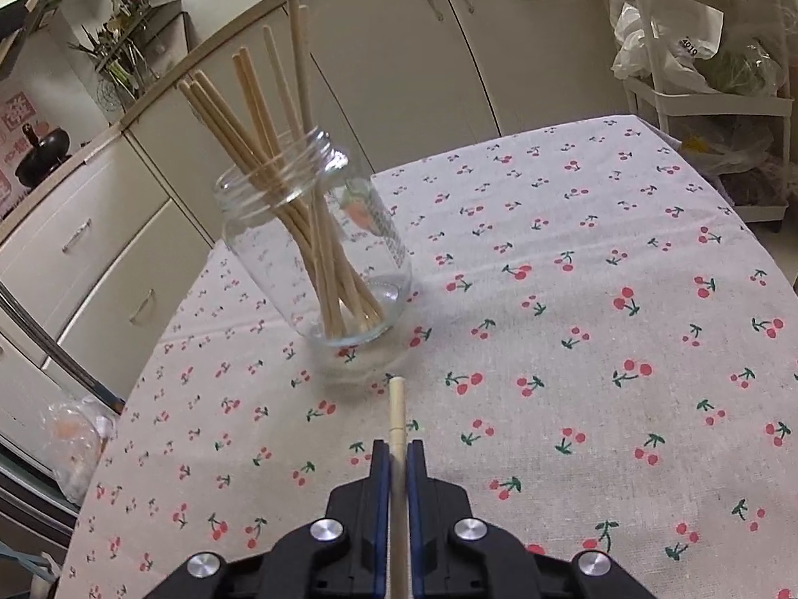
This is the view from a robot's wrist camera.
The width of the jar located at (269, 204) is 7.8cm.
